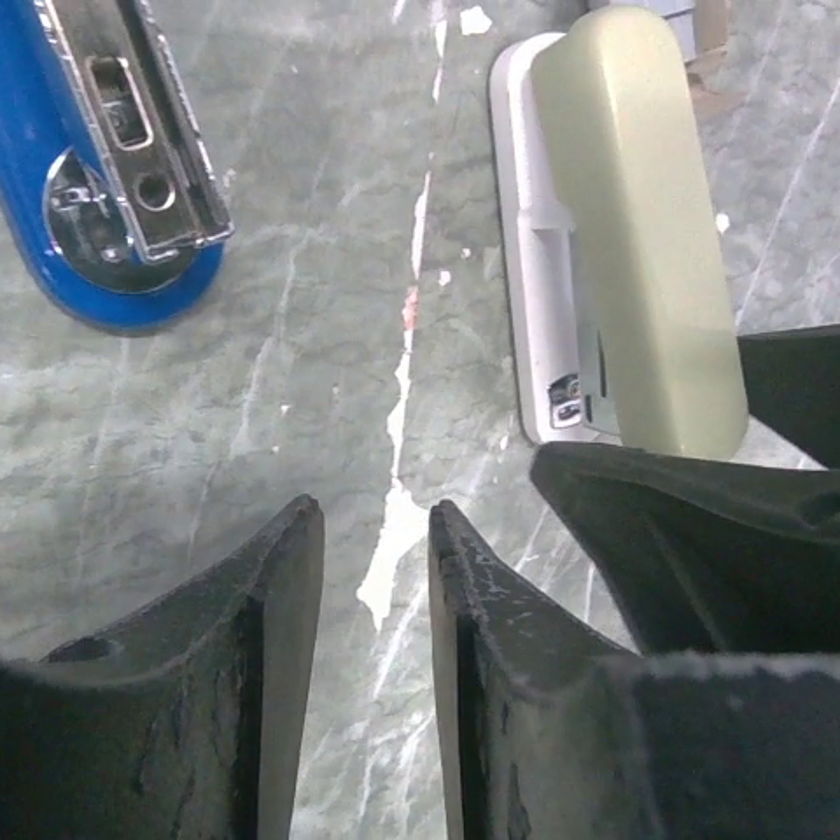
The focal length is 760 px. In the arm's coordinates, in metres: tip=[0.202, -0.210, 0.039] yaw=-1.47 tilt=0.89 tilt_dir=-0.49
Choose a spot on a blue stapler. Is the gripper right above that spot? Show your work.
Blue stapler: at (58, 65)
Where the gripper would land: (296, 476)
Gap right in the image ≈ -0.053 m
Gap up in the image ≈ 0.076 m
Image right, in the arm's axes = (cos(yaw), sin(yaw)) = (cos(-1.47), sin(-1.47)) = (0.101, -0.995)
Image up, in the arm's axes = (-sin(yaw), cos(yaw)) = (0.995, 0.101)
Move = gap right * image right + gap up * image up = -0.053 * (0.101, -0.995) + 0.076 * (0.995, 0.101) = (0.070, 0.060) m
Target = tip + move = (0.202, -0.210) + (0.070, 0.060) = (0.272, -0.150) m
Distance to move = sqrt(0.070^2 + 0.060^2) = 0.092 m
Lined up (within 0.02 m)? 0.092 >= 0.02, so no
